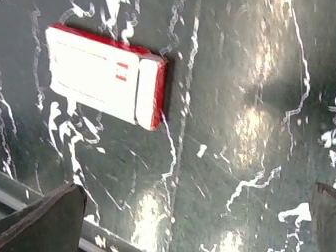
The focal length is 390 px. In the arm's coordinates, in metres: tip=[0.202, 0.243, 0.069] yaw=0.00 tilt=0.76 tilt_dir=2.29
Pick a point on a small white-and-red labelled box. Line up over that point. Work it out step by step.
Small white-and-red labelled box: at (107, 79)
Where the gripper would land: (261, 151)
Offset right in the picture ≈ -0.085 m
Offset up in the picture ≈ 0.032 m
Picture right, in the arm's axes = (cos(yaw), sin(yaw)) = (cos(0.00), sin(0.00)) = (1.000, 0.000)
Picture up, in the arm's axes = (-sin(yaw), cos(yaw)) = (0.000, 1.000)
Move = offset right × picture right + offset up × picture up = -0.085 × (1.000, 0.000) + 0.032 × (0.000, 1.000) = (-0.085, 0.032) m
New position = tip + move = (0.202, 0.243) + (-0.085, 0.032) = (0.117, 0.275) m
Length of the move = √((-0.085)² + 0.032²) = 0.091 m
Lined up before the move (within 0.02 m)? 0.091 ≥ 0.02, so no
